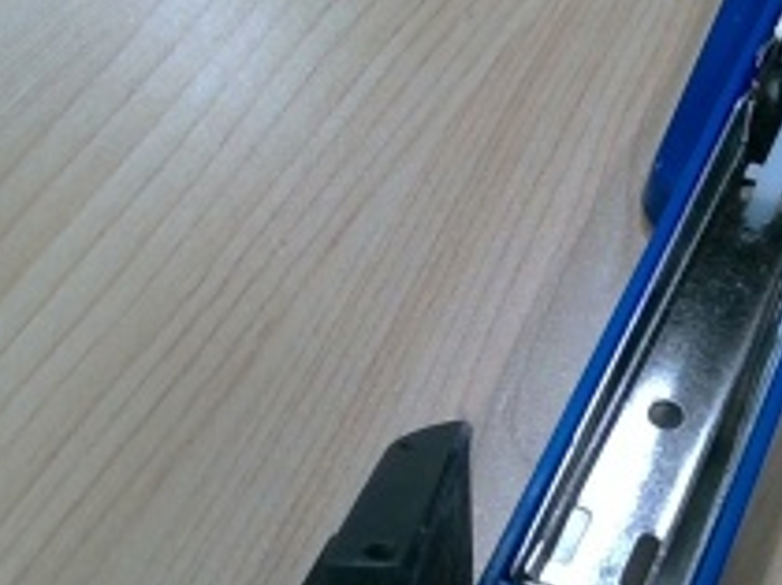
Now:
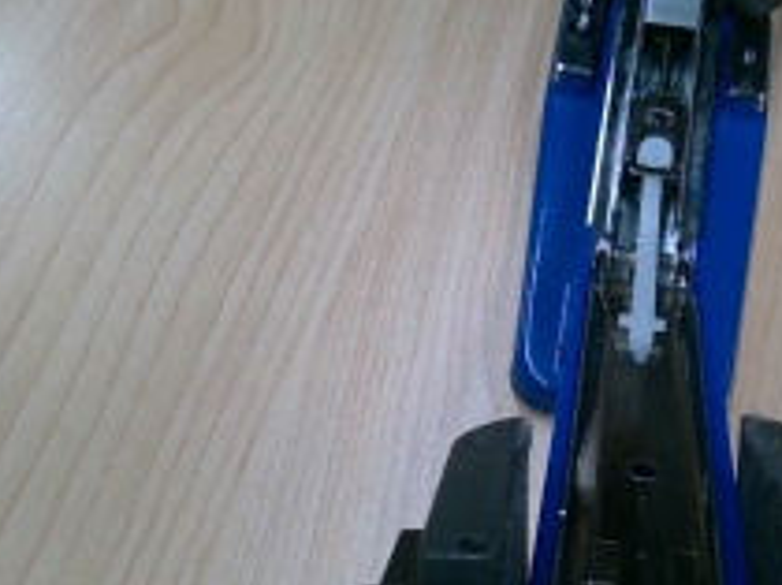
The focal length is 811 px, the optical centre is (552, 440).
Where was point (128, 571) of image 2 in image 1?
[188, 327]
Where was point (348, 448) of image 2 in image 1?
[451, 246]
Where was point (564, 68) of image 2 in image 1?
out of view
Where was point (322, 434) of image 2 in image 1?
[426, 226]
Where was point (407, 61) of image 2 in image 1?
out of view
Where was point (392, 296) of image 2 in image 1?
[539, 99]
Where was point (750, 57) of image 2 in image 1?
out of view
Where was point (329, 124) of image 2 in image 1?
out of view
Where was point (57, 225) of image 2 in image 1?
out of view
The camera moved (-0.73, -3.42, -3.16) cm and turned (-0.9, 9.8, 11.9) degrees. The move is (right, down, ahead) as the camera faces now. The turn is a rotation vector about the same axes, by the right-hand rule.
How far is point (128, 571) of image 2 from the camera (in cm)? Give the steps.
Same point in image 1: (188, 327)
Lens distortion: small
With the camera's turn undone = (188, 327) rotated by (0.9, -9.8, -11.9) degrees = (-14, 403)
Disparity in y = 403 − 571 = -168 px
Pixels from centre = 403 − 440 = -37 px
Depth = (focal length × move down − pixels from centre × move ahead) ÷ disparity = (811 × (-3.42) − (-37) × (-3.16)) ÷ (-168) = (-2773.62 − 116.92) ÷ (-168) = -2890.54 ÷ (-168) = 17.2 cm
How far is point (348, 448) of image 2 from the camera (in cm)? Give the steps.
Same point in image 1: (451, 246)
Lens distortion: small
With the camera's turn undone = (451, 246) rotated by (0.9, -9.8, -11.9) degrees = (264, 265)
Disparity in y = 265 − 448 = -183 px
Pixels from centre = 265 − 440 = -175 px
Depth = (focal length × move down − pixels from centre × move ahead) ÷ disparity = (811 × (-3.42) − (-175) × (-3.16)) ÷ (-183) = (-2773.62 − 553) ÷ (-183) = -3326.62 ÷ (-183) = 18.2 cm
